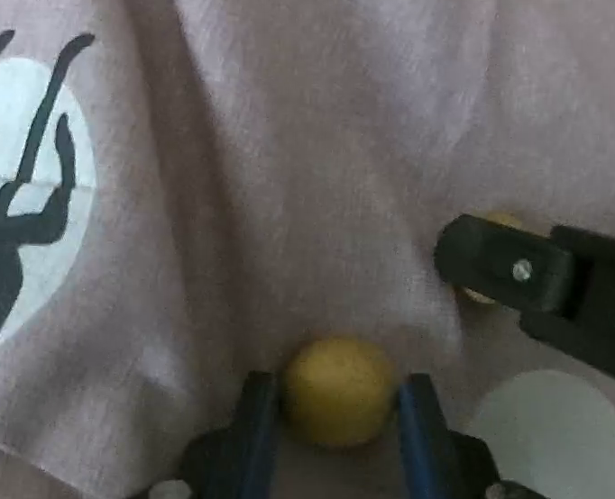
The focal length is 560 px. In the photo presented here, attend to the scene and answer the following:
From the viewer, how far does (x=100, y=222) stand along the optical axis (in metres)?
0.088

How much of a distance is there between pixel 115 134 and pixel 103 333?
0.111 feet

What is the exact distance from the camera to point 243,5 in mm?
111

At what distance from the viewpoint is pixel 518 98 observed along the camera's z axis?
157 millimetres

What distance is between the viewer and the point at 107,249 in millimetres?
87

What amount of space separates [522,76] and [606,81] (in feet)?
0.152

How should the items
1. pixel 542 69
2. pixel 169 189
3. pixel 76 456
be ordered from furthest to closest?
1. pixel 542 69
2. pixel 169 189
3. pixel 76 456

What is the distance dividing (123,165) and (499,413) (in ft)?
0.383

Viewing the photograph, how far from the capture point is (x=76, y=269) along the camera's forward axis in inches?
3.39

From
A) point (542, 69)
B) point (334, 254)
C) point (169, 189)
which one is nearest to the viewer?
point (169, 189)

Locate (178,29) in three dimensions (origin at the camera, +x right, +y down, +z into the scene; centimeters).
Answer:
(-2.7, -4.5, 10.5)

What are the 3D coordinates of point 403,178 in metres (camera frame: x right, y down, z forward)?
(0.025, -0.019, 0.143)

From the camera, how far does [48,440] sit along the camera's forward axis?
3.21 inches

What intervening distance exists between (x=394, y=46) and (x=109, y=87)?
0.246ft

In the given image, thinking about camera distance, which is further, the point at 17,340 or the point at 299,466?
the point at 299,466

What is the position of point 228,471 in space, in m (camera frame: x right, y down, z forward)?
(-0.013, 0.036, 0.084)

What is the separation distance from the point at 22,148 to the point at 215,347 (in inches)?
2.20

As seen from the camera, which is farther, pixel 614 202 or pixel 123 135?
pixel 614 202

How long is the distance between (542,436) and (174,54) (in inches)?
5.42

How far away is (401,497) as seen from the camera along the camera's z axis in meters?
0.125

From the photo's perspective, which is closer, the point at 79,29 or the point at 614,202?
the point at 79,29

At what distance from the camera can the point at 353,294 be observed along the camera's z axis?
13.5 cm

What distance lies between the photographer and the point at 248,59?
0.369 ft
